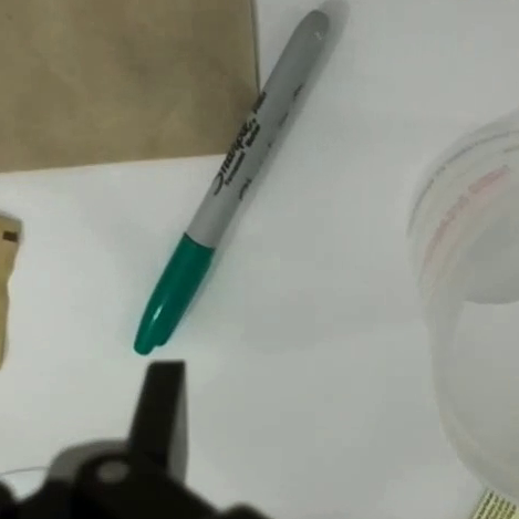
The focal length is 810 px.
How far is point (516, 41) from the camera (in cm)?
26.6
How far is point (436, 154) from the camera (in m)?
0.28
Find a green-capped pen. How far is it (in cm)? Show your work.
Location: (230, 182)
Opposite edges: (140, 355), (326, 12)
Apparent size = √((326 − 140)² + (355 − 12)²) = 390 px
Physical size ≈ 13.6 cm
Distance = focal length × physical size ÷ apparent size = 810 × 13.6 ÷ 390 = 28.2 cm
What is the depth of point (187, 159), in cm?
28.0
